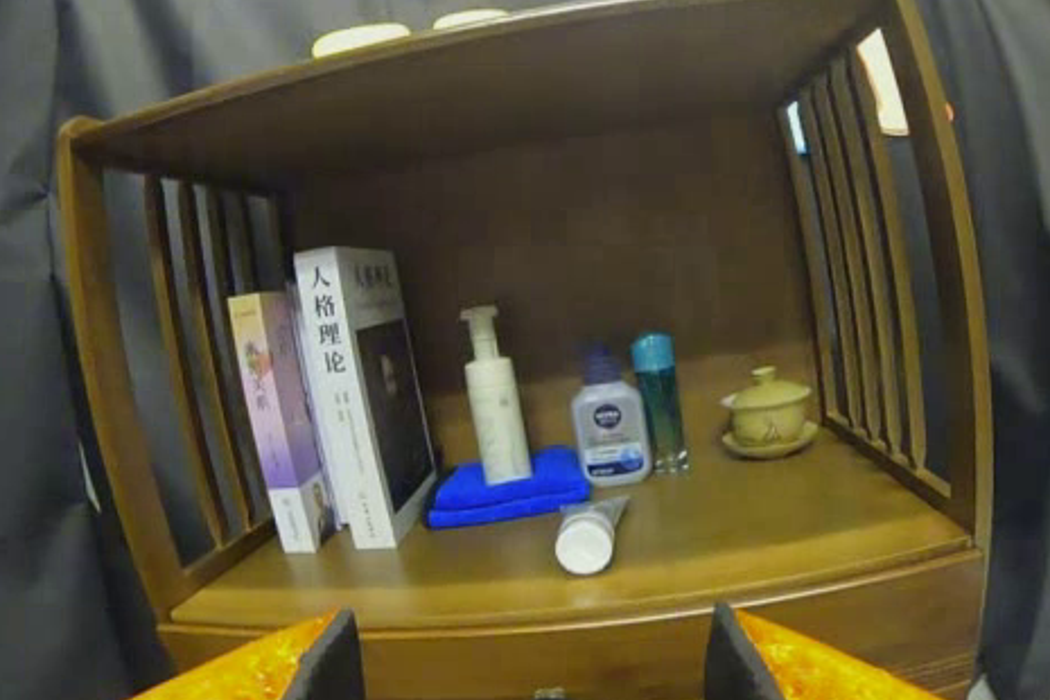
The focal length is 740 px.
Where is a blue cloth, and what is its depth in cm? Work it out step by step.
Location: (466, 506)
Edge pixels: (433, 503), (583, 473)
Apparent size = √((583 - 433)² + (503 - 473)²) = 153 px
Physical size ≈ 12.9 cm
Distance = focal length · physical size / apparent size = 740 · 12.9 / 153 = 62.4 cm
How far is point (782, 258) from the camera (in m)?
0.717
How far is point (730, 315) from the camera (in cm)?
72.7
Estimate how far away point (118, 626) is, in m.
0.870
